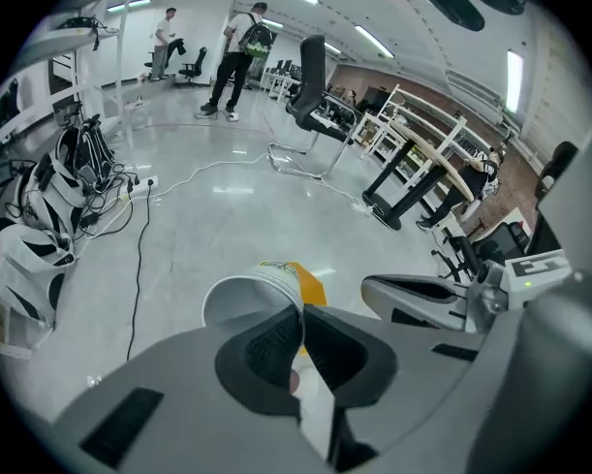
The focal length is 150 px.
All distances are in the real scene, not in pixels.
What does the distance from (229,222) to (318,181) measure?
84.1cm

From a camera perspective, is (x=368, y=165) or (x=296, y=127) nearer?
(x=296, y=127)

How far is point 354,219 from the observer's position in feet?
3.576

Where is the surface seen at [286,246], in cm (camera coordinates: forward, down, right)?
(72.8, 4.9, -4.9)

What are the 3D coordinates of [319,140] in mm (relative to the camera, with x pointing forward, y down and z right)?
(1993, -1499, 358)

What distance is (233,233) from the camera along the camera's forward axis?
66.1 centimetres

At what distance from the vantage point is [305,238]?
802mm

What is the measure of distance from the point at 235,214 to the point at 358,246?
78.6 cm

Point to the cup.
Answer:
(249, 298)

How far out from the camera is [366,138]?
3.241 metres

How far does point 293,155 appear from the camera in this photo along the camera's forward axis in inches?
52.84

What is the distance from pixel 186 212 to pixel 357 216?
1155 millimetres

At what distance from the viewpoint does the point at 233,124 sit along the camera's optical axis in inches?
53.42

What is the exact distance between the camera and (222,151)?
0.982m

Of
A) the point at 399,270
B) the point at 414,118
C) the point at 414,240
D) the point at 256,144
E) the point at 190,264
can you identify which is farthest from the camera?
the point at 414,118

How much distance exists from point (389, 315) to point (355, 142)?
14.117ft

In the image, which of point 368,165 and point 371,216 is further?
point 368,165

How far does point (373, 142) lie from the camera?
206.5 cm
